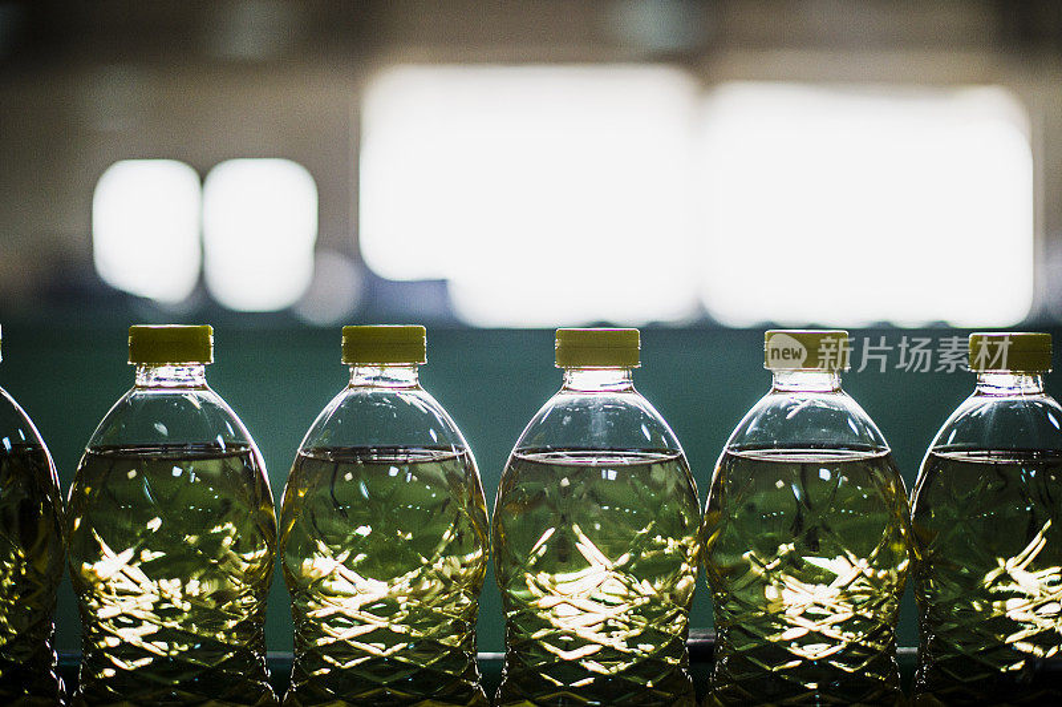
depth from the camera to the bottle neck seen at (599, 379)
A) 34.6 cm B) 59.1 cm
B
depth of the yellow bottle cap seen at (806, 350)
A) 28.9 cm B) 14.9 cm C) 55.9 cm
C
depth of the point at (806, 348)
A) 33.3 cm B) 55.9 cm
B
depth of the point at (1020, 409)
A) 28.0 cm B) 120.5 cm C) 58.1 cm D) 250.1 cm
C
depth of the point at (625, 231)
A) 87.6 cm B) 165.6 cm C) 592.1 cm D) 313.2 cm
A
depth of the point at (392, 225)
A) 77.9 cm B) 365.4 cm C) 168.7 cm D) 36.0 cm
A
